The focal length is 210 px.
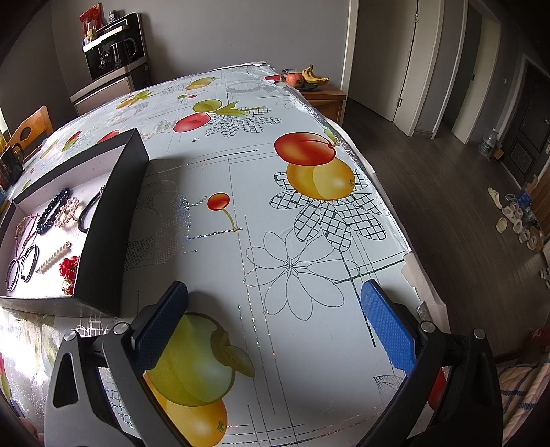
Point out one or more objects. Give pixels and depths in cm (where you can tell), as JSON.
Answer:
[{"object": "hair tie", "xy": [87, 213]}, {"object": "bare fruit-print tablecloth", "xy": [309, 240], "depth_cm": 13.4}, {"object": "shoes", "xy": [515, 220]}, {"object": "bananas", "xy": [314, 77], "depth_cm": 90.3}]

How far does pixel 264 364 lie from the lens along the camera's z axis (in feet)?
0.300

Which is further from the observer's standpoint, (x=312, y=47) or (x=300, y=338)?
(x=312, y=47)

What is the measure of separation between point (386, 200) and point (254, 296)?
4.87 inches

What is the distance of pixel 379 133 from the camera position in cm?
160.6

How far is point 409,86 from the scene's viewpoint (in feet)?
4.541

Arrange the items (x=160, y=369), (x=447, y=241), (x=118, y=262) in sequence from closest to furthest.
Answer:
(x=160, y=369)
(x=118, y=262)
(x=447, y=241)

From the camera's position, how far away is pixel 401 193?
116.2cm

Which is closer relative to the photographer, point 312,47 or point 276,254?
point 276,254

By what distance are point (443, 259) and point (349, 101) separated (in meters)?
2.003

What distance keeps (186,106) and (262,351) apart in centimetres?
34.1

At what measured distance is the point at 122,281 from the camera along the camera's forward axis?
0.382ft

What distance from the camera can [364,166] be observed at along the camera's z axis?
6.78 inches

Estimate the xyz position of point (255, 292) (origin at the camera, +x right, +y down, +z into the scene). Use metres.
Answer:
(-0.010, 0.038, 0.115)

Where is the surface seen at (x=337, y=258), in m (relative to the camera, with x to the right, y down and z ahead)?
(0.040, 0.020, 0.126)

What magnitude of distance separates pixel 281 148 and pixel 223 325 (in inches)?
6.27

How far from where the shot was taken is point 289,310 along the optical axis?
10.9 centimetres

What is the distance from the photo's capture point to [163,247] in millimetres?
132
